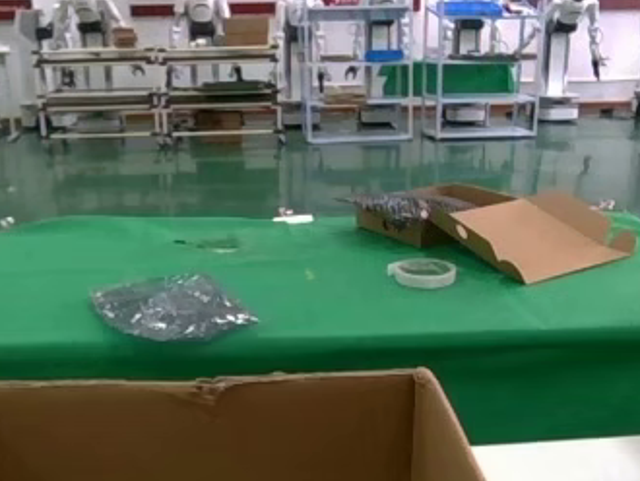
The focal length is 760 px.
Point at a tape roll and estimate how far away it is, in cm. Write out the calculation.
Position in the image: (419, 270)
Edges: (388, 274), (456, 274)
Apparent span = 456 - 388 = 68 px
True span ~ 9.3 cm
Depth = focal length * true span / apparent span = 760 * 9.3 / 68 = 103.9 cm
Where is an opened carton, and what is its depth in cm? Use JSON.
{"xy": [522, 231], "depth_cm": 116.3}
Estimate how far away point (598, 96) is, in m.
7.09
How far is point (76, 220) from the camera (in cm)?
138.0
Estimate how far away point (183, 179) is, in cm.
516.7
